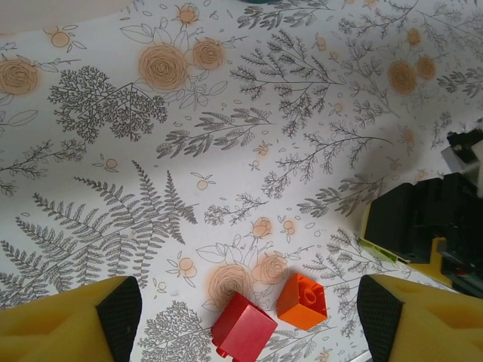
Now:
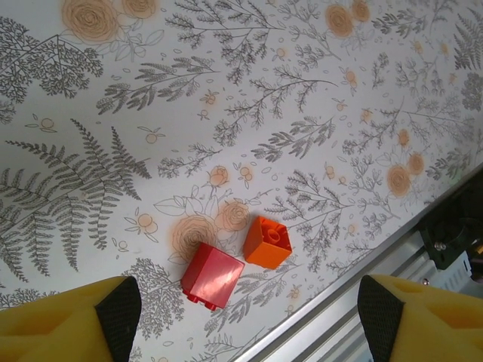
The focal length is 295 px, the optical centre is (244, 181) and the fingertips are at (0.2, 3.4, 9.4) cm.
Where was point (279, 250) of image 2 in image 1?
[314, 314]
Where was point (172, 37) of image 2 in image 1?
[234, 88]
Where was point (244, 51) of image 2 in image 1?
[302, 105]
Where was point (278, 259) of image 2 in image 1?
[311, 321]
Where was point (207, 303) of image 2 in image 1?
[234, 357]
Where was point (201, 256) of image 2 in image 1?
[234, 306]
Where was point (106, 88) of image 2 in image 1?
[168, 134]
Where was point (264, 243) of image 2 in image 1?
[300, 305]
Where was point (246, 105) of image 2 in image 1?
[297, 159]
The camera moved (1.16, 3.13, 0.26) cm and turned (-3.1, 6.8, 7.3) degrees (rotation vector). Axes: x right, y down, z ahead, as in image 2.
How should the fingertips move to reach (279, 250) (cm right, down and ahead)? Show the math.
Match in image 1: (314, 314)
Lens distortion: small
Without the rotation = (314, 314) rotated by (3.1, -6.8, -7.3) degrees = (291, 285)
Disparity in y = 285 - 250 = 35 px
Pixels from centre = 285 - 181 = 104 px
Depth = (focal length * move down - pixels from centre * move ahead) / disparity = (295 * 3.13 - 104 * 0.26) / 35 = (923.35 - 27.04) / 35 = 896.31 / 35 = 25.6 cm
Right of the camera = (x - centre x) * depth / focal length = (279 - 244) * 25.6 / 295 = 3.0 cm
Down from the camera = (y - centre y) * depth / focal length = (250 - 181) * 25.6 / 295 = 6.0 cm
Offset = (right, down, depth) - fingertips = (3.0, 6.0, 25.6) - (0.2, 3.4, 9.4) = (2.8, 2.6, 16.2) cm
Between the fingers? no
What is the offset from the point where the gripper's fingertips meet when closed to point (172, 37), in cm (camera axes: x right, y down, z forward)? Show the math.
Match in image 1: (234, 88)
Lens distortion: small
Without the rotation = (234, 88) rotated by (3.1, -6.8, -7.3) degrees = (185, 73)
Disparity in y = 73 - 37 = 36 px
Pixels from centre = 73 - 181 = -108 px
Depth = (focal length * move down - pixels from centre * move ahead) / disparity = (295 * 3.13 - (-108) * 0.26) / 36 = (923.35 - (-28.08)) / 36 = 951.43 / 36 = 26.4 cm
Right of the camera = (x - centre x) * depth / focal length = (172 - 244) * 26.4 / 295 = -6.4 cm
Down from the camera = (y - centre y) * depth / focal length = (37 - 181) * 26.4 / 295 = -12.9 cm
Offset = (right, down, depth) - fingertips = (-6.4, -12.9, 26.4) - (0.2, 3.4, 9.4) = (-6.6, -16.3, 17.0) cm
Between the fingers? no
